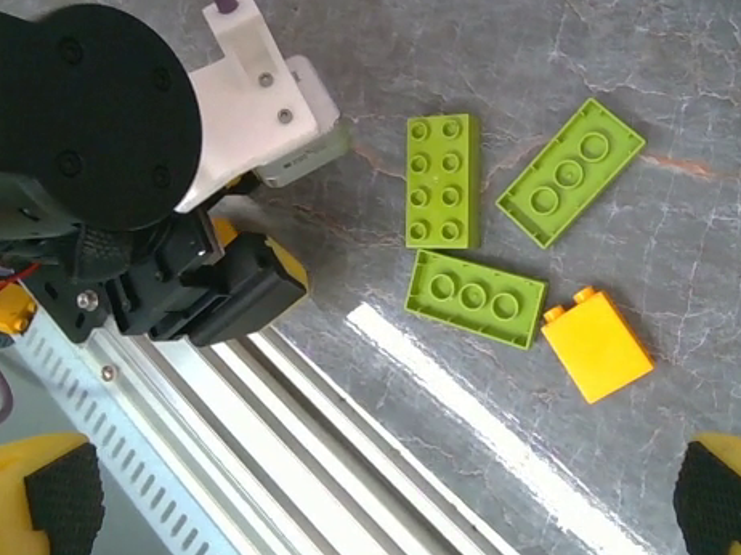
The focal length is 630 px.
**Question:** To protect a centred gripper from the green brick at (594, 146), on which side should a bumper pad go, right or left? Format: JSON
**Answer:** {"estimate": "right"}

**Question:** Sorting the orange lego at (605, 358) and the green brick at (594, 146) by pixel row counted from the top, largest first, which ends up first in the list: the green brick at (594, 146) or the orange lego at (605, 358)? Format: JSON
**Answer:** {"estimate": "the orange lego"}

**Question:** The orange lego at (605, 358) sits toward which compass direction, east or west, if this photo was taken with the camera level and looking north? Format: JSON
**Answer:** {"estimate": "east"}

